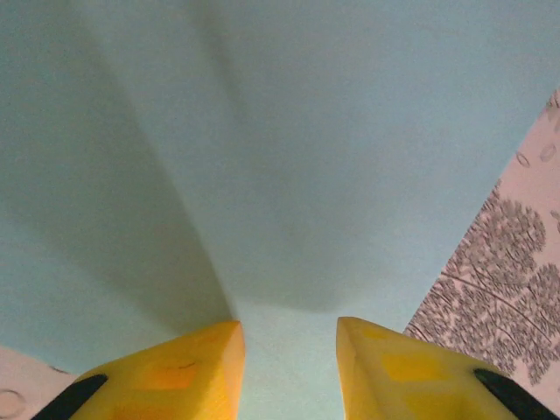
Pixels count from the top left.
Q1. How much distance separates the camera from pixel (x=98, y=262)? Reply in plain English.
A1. Maybe 8.0 centimetres.

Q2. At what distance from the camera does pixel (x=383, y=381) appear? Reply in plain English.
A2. I'd say 6.0 centimetres.

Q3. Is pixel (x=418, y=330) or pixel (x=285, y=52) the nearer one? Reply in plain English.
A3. Pixel (x=285, y=52) is closer to the camera.

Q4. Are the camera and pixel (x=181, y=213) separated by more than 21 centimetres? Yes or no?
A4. no

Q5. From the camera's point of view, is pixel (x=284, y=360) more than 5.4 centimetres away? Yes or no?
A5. yes

